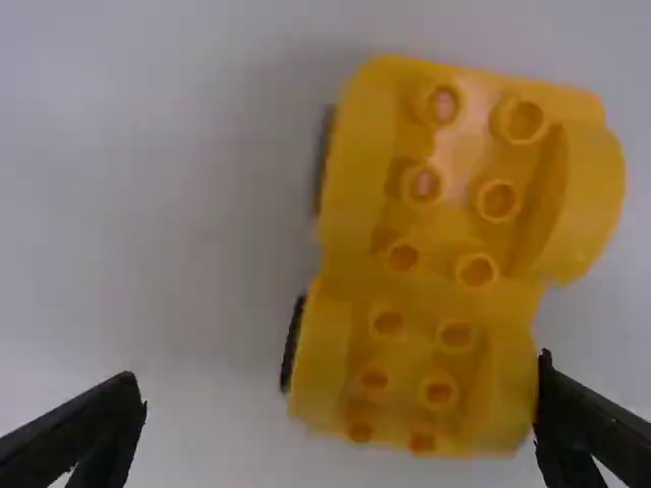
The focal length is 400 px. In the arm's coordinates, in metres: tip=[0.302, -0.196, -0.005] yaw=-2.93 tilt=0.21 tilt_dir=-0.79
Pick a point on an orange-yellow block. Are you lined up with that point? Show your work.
Orange-yellow block: at (473, 185)
Spot straight below the gripper: (336, 391)
Offset right in the image ≈ 0.027 m
Offset up in the image ≈ 0.049 m
Image right, in the arm's axes = (cos(yaw), sin(yaw)) = (cos(-2.93), sin(-2.93)) = (-0.978, -0.210)
Image up, in the arm's axes = (-sin(yaw), cos(yaw)) = (0.210, -0.978)
Move = offset right · image right + offset up · image up = 0.027 · (-0.978, -0.210) + 0.049 · (0.210, -0.978) = (-0.016, -0.054) m
Goal = tip + move = (0.302, -0.196) + (-0.016, -0.054) = (0.286, -0.250) m
Length of the move = √((-0.016)² + (-0.054)²) = 0.056 m
Lined up (within 0.02 m)? 0.056 ≥ 0.02, so no
